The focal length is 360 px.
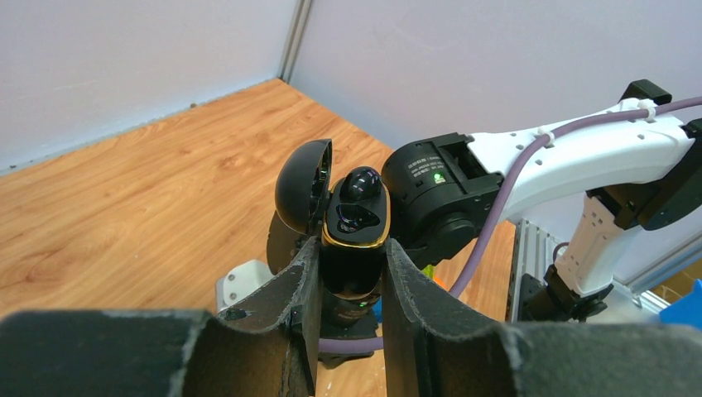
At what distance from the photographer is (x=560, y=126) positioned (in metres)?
0.292

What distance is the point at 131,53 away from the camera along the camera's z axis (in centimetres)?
54.4

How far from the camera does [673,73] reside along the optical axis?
645 millimetres

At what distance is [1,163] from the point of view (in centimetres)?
47.1

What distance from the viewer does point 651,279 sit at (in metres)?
0.811

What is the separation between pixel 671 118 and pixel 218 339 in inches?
15.46

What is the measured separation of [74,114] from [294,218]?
583mm

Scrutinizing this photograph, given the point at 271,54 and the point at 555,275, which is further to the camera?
the point at 271,54

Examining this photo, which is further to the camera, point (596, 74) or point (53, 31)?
point (596, 74)

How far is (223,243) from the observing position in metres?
0.511

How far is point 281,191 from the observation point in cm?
11.1

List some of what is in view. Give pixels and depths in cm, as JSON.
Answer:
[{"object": "lid", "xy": [304, 186], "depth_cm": 11.1}, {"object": "black charging case", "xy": [356, 223], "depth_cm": 11.5}]

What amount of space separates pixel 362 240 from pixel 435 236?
5.63 inches

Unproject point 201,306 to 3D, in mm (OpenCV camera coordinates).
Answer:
(-191, 128, 436)

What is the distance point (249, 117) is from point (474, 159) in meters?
0.601

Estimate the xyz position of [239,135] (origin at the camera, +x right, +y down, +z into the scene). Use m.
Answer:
(-0.232, -0.131, 0.702)

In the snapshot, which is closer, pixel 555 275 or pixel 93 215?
pixel 93 215

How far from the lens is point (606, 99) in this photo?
0.704m
